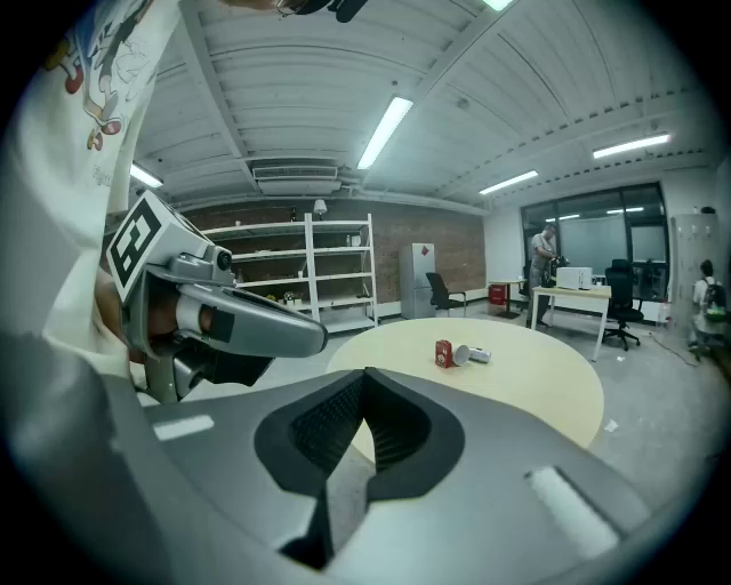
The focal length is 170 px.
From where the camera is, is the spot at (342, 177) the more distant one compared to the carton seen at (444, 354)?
Yes
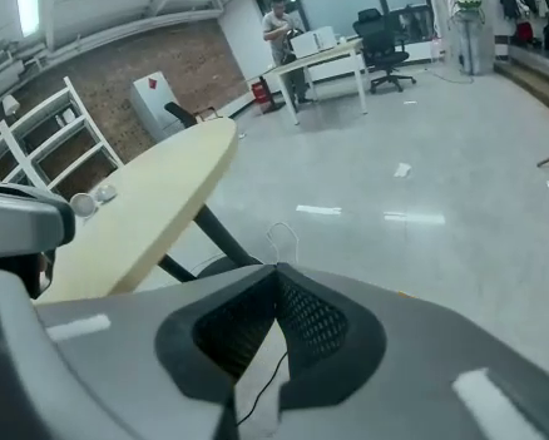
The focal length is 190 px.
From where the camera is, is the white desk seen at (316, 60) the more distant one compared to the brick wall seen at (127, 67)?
No
